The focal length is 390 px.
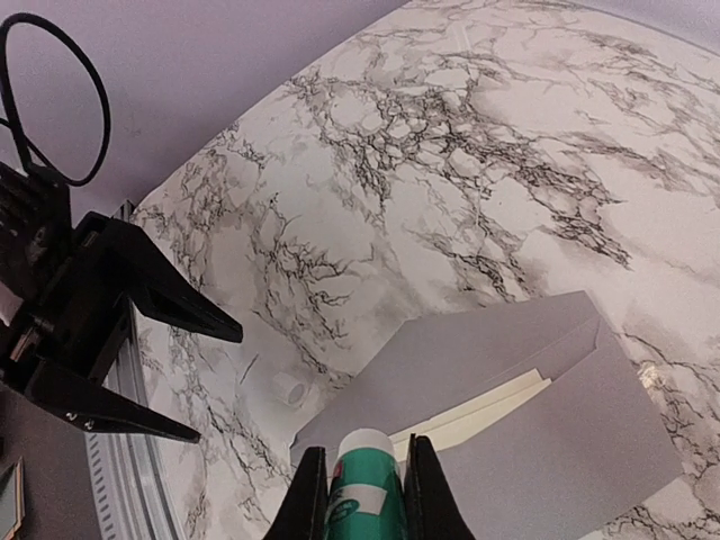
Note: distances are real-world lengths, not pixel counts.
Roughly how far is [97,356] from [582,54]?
0.506 m

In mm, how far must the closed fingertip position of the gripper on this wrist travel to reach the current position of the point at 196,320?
131

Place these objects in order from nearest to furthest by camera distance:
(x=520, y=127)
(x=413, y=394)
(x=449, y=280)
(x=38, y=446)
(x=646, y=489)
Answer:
(x=646, y=489), (x=413, y=394), (x=449, y=280), (x=520, y=127), (x=38, y=446)

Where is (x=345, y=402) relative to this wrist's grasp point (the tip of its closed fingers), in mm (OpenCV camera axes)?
(-4, 39, 158)

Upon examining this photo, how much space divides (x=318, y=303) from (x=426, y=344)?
97 mm

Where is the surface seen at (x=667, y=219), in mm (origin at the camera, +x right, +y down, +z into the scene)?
(226, -34, 211)

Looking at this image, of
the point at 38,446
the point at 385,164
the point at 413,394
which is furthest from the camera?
the point at 38,446

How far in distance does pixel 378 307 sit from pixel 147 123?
1.713ft

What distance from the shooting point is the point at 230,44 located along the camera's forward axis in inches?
21.29

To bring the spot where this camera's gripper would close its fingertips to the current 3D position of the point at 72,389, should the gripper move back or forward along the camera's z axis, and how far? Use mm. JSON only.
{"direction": "forward", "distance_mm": 34}

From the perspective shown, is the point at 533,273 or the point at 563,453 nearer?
the point at 563,453

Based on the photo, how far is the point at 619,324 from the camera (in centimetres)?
19.8

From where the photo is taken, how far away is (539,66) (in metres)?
0.346

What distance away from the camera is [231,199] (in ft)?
1.456

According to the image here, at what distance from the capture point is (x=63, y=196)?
129mm

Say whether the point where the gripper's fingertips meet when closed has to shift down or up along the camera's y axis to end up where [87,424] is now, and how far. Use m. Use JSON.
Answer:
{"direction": "down", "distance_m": 0.026}

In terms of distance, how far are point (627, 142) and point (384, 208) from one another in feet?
0.729

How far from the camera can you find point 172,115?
0.568 metres

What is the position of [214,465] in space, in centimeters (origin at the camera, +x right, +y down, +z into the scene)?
(-10.7, 15.5, 26.5)

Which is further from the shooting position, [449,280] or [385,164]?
[385,164]

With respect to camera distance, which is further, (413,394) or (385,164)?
(385,164)

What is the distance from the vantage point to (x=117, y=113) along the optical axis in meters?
0.516

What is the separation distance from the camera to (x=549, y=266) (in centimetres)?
23.8

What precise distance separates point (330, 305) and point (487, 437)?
154 mm

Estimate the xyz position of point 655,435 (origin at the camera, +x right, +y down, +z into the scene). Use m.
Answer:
(0.170, 0.094, 0.156)

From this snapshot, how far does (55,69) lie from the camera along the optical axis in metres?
0.417

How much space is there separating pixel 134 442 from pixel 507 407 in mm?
335
